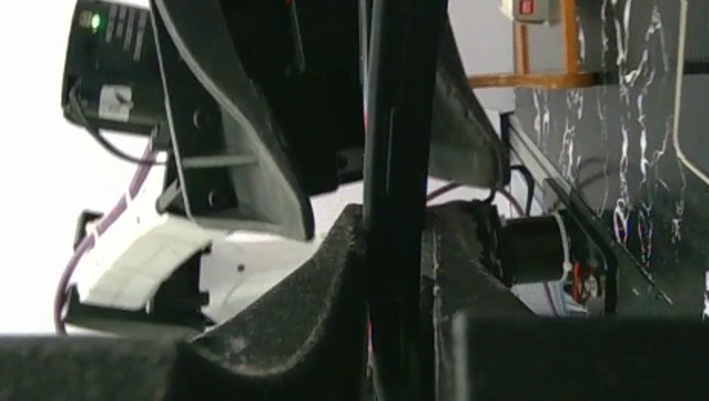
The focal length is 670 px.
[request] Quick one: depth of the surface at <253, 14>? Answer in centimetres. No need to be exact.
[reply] The camera is 27cm from the surface at <253, 14>.
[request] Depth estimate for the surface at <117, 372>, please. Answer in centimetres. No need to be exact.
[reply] I'd say 3cm.
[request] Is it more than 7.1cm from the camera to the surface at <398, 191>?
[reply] Yes
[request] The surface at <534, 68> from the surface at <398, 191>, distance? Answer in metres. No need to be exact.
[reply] I'd say 0.56m.
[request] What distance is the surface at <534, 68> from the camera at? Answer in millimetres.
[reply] Around 623mm.
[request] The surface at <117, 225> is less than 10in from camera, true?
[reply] No
